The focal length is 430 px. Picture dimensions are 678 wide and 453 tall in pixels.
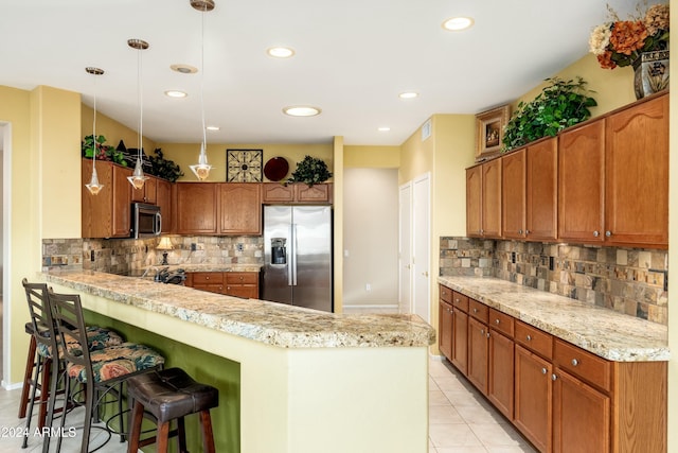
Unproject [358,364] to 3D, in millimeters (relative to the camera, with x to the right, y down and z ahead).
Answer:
(72, 509, 1579)

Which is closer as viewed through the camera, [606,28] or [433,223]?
[606,28]

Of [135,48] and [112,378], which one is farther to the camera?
[135,48]

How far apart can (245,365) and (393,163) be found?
5060 millimetres

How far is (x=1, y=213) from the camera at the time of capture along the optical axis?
198 inches

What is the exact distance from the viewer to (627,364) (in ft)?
6.19

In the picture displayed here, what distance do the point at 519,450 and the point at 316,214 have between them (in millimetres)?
3797

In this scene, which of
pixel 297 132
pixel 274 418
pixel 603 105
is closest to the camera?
pixel 274 418

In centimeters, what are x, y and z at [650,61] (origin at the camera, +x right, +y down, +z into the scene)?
(155, -82, 213)

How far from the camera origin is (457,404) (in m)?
3.53

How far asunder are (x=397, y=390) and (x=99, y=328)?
2265 mm

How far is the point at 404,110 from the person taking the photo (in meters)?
4.46

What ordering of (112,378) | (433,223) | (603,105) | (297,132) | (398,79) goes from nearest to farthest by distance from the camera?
(112,378)
(603,105)
(398,79)
(433,223)
(297,132)

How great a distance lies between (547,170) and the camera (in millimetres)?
3006

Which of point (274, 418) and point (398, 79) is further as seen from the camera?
point (398, 79)

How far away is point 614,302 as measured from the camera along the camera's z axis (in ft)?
8.87

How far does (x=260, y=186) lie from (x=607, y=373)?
4957 millimetres

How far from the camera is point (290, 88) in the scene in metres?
3.77

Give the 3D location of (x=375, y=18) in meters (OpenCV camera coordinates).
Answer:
(0.22, -1.22, 2.52)

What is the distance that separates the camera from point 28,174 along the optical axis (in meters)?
3.75

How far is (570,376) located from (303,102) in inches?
126

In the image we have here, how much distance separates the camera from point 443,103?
416cm

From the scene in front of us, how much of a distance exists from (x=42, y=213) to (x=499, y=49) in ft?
12.8
